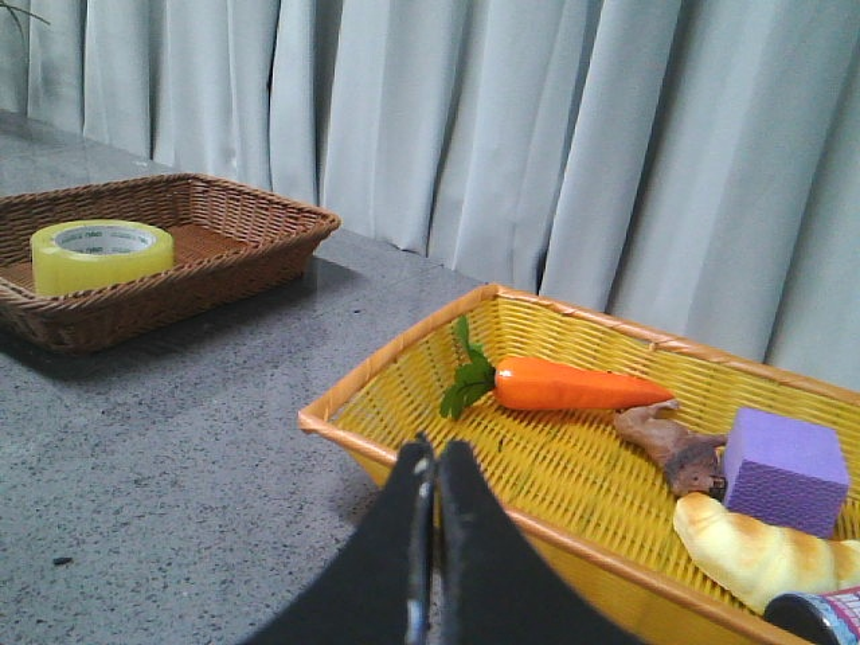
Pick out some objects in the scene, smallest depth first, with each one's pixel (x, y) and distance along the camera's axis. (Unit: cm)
- bread roll: [755, 561]; 35.1 cm
- purple box: [781, 470]; 38.8 cm
- yellow basket: [591, 503]; 42.2 cm
- brown plush toy: [690, 461]; 43.3 cm
- orange carrot: [518, 382]; 49.1 cm
- yellow tape roll: [69, 257]; 51.9 cm
- brown wicker basket: [234, 241]; 74.9 cm

